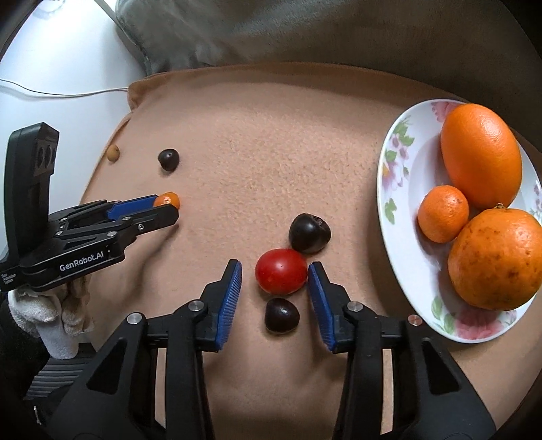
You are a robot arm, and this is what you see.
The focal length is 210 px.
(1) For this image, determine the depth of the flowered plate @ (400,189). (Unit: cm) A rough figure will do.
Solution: 11 cm
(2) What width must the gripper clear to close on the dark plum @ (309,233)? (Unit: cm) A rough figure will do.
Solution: 3 cm
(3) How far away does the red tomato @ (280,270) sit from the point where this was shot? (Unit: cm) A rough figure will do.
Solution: 12 cm
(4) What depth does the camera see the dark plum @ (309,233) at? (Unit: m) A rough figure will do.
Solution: 0.12 m
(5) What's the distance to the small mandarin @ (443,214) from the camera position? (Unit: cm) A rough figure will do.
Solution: 9 cm
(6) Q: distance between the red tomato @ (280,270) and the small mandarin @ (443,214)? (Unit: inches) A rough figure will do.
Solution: 4 in
